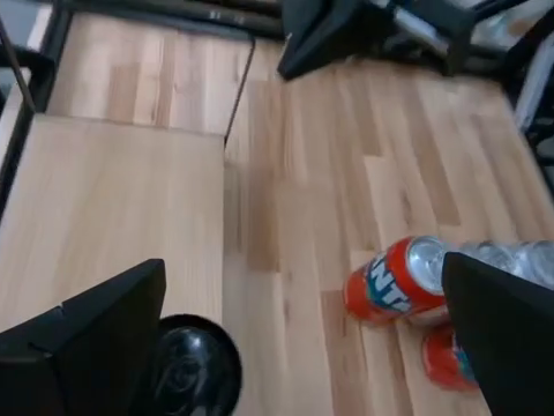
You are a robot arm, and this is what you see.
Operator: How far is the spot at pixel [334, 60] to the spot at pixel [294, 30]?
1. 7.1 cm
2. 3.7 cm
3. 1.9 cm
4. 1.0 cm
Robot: 2.
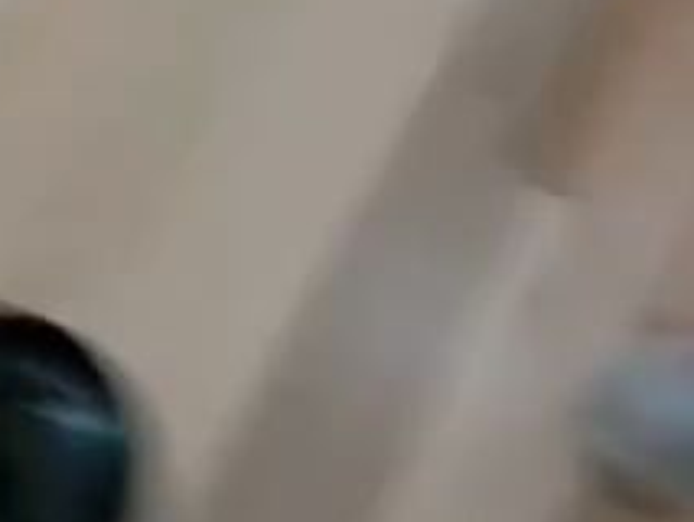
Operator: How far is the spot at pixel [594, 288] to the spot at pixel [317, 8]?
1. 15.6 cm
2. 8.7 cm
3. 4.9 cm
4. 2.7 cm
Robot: 1.
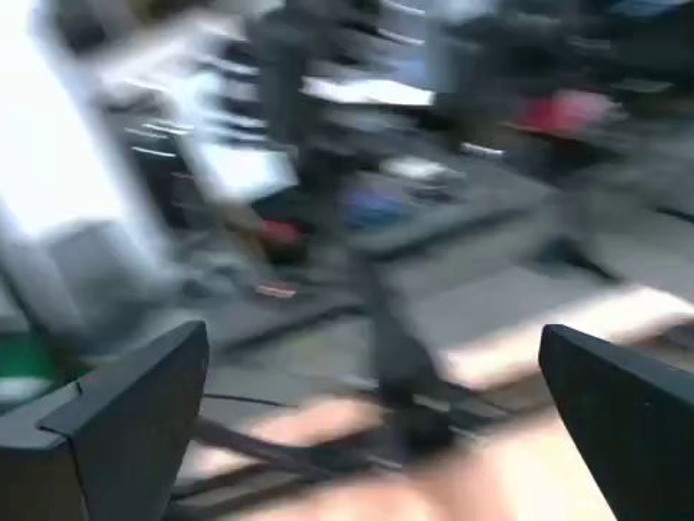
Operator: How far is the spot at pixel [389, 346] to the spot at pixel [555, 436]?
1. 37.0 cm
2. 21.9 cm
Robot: 2.
